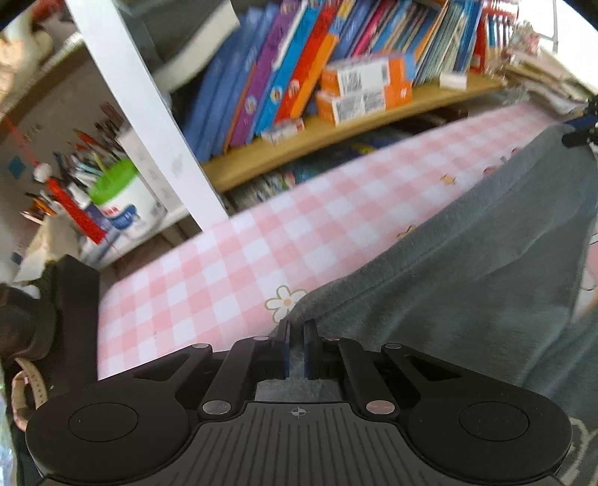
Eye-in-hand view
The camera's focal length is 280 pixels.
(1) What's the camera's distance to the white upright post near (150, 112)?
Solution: Around 22.0 cm.
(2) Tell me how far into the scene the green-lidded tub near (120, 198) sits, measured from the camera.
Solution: Around 31.6 cm.
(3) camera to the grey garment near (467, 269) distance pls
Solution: Around 19.4 cm.
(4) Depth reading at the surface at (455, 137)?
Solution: Around 34.8 cm.
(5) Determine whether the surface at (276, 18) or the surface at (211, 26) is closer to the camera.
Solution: The surface at (211, 26).
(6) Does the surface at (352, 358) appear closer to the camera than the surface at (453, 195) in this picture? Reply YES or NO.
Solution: YES.
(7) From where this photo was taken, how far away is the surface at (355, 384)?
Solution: Around 6.9 cm.
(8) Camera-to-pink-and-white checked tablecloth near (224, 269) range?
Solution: Around 29.6 cm.
